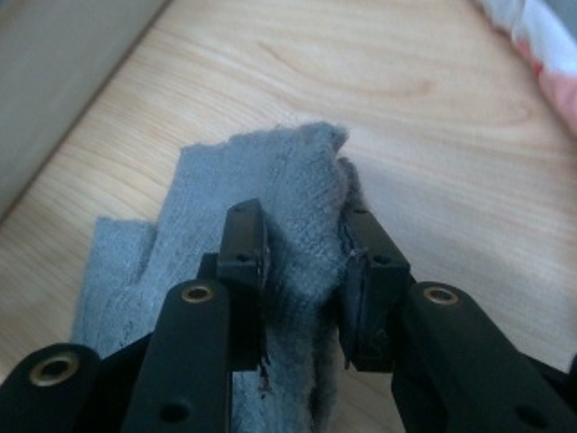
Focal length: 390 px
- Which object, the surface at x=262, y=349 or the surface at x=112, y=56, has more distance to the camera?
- The surface at x=112, y=56
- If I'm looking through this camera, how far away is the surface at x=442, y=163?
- About 6.6 inches
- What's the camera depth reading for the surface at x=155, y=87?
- About 9.1 inches
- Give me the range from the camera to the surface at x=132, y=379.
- About 2.5 inches
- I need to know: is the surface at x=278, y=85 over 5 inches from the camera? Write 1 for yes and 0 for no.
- 1
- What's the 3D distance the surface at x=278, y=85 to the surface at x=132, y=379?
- About 6.8 inches
